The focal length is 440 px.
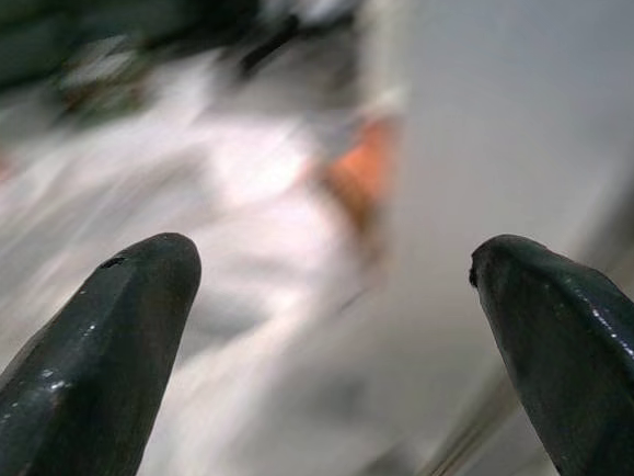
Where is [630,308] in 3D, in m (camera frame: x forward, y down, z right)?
(0.068, 0.011, 0.047)

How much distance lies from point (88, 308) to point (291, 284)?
2.816 feet

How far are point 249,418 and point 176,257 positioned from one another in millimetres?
765

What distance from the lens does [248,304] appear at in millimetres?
897

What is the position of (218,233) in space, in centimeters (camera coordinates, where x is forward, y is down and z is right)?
(101.4, -1.1, -22.6)

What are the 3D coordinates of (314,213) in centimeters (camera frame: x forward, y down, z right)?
(103.5, -5.7, -0.6)

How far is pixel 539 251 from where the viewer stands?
8.7 centimetres

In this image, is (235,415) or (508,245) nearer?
(508,245)

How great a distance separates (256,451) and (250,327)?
0.219m

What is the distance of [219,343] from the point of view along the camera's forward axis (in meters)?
0.853

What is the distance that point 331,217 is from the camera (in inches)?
40.37

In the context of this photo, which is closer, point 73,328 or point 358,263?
point 73,328

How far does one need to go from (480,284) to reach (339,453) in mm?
756

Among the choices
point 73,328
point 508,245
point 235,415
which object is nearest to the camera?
point 73,328

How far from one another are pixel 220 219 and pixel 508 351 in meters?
0.991

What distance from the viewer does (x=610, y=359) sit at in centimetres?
6.2

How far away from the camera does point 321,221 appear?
101.8 cm

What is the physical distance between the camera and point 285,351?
840 millimetres

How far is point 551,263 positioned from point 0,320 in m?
1.088

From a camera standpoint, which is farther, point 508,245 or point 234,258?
point 234,258

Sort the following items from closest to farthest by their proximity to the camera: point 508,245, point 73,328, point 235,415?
point 73,328, point 508,245, point 235,415

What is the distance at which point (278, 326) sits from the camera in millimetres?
867

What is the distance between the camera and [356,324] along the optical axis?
862 mm
